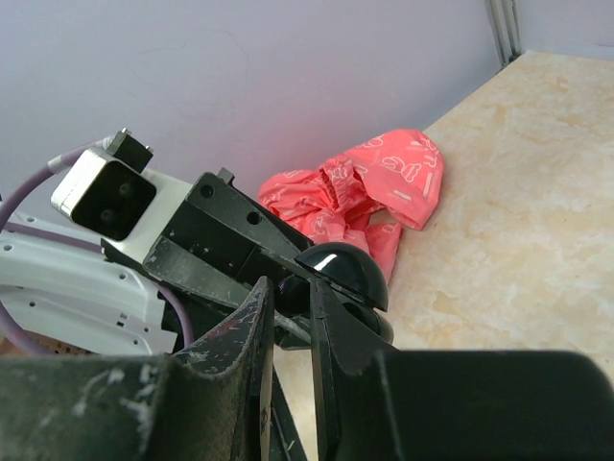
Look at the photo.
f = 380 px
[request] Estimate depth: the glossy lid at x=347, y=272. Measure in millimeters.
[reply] I'd say 148 millimeters.
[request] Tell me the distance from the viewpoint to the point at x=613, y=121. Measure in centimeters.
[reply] Roughly 51.2 centimeters.
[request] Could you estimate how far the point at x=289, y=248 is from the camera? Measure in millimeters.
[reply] Around 194 millimeters.
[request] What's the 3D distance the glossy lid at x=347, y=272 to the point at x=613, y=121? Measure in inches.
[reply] It's about 22.5 inches.
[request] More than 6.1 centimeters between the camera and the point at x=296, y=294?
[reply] Yep.
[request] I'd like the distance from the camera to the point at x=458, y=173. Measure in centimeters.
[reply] It's about 60.4 centimeters away.
